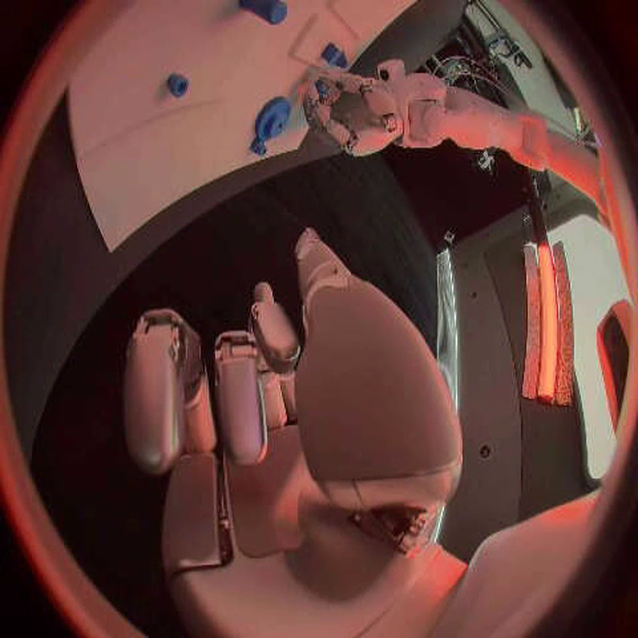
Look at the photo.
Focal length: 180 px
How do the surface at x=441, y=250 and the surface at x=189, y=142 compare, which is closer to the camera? the surface at x=189, y=142
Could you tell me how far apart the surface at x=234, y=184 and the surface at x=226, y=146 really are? 5.3 inches
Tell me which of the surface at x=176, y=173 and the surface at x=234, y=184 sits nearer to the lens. the surface at x=176, y=173
